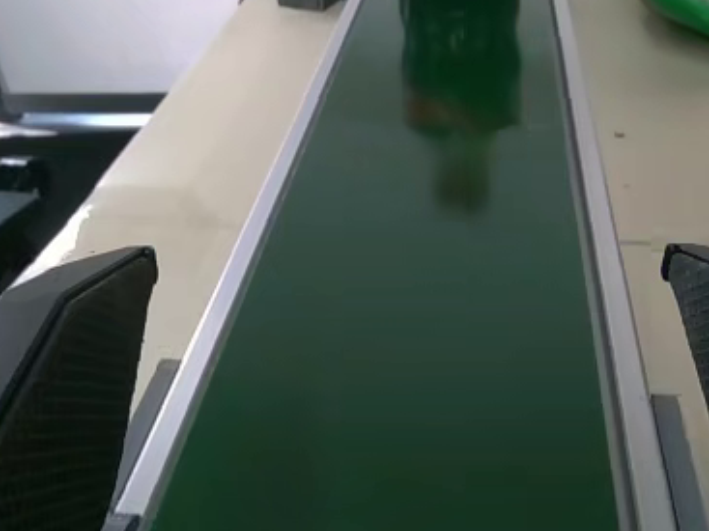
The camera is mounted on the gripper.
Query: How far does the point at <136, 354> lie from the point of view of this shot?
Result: About 94 millimeters
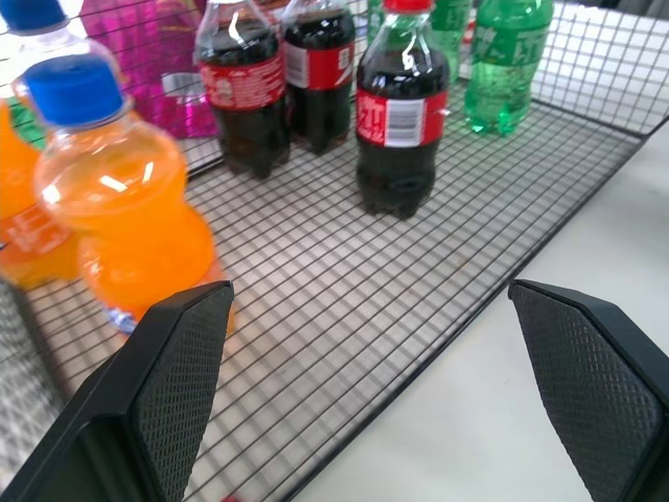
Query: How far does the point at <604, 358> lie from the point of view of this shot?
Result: About 69 millimeters
